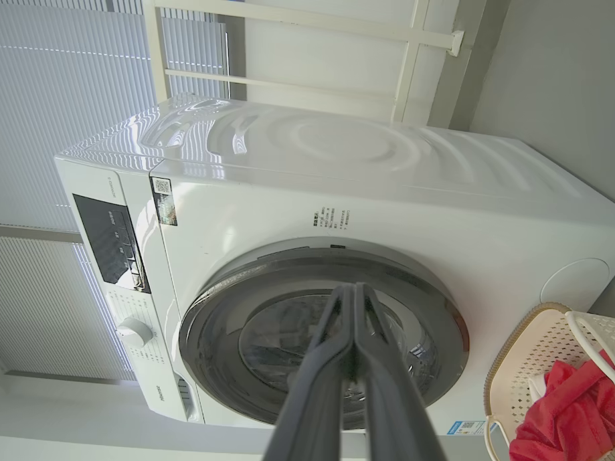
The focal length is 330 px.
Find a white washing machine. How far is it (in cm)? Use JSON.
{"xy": [249, 203], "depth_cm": 41.4}
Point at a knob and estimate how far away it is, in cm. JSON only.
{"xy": [133, 332], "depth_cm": 52.2}
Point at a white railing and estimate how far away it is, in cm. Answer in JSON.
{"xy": [410, 34], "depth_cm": 97.1}
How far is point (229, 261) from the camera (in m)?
0.462
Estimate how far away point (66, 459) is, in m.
1.574
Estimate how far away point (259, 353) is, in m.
0.571
